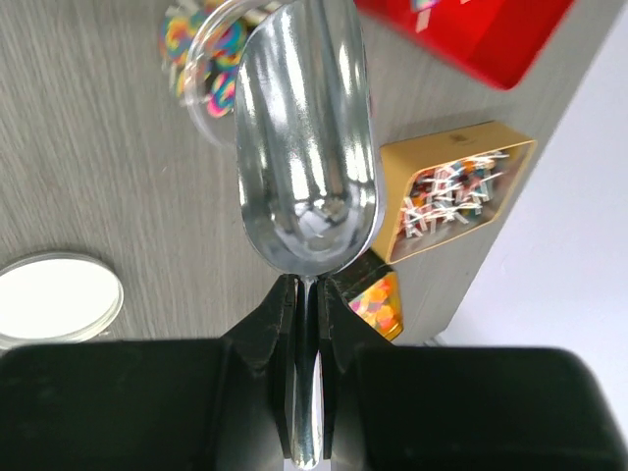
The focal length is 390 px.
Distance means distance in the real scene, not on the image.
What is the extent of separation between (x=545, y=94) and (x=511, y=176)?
117mm

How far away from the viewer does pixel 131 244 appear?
0.905 feet

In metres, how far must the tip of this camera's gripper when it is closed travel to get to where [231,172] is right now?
0.162

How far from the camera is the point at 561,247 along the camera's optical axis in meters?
0.580

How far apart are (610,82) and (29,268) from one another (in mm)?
636

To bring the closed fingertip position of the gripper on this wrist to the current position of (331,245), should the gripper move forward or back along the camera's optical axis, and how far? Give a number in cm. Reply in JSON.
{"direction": "back", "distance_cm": 2.2}

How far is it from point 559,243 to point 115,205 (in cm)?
60.3

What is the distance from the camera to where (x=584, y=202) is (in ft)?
1.764

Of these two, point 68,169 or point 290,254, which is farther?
point 68,169

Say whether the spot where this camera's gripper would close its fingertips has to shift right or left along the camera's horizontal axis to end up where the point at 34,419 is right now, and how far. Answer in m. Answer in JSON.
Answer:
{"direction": "left", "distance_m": 0.019}

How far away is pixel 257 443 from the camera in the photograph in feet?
0.205

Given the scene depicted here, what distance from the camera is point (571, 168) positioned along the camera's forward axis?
540 millimetres

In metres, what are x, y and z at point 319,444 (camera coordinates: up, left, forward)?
(-0.061, -0.001, 0.112)

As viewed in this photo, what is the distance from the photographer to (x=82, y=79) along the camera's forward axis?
0.200m

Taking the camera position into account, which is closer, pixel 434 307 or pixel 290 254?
pixel 290 254

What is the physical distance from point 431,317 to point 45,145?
26.31 inches

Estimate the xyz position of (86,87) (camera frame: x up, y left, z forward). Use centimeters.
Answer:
(7.9, 12.2, 20.3)

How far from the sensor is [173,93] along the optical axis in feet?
0.750

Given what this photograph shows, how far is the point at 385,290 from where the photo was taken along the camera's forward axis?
1.583 feet

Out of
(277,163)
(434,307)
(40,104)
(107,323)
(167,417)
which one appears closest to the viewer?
(167,417)

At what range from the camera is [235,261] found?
34.5cm

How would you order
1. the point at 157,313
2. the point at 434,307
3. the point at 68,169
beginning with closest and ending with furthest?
1. the point at 68,169
2. the point at 157,313
3. the point at 434,307

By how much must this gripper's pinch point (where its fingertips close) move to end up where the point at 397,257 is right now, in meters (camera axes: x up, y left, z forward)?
(-0.006, -0.090, 0.257)

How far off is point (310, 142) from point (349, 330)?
6.1 cm

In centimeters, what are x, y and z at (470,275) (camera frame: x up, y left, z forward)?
(-7.4, -28.6, 70.8)

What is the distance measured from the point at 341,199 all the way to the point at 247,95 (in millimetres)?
45

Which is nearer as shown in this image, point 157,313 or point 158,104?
point 158,104
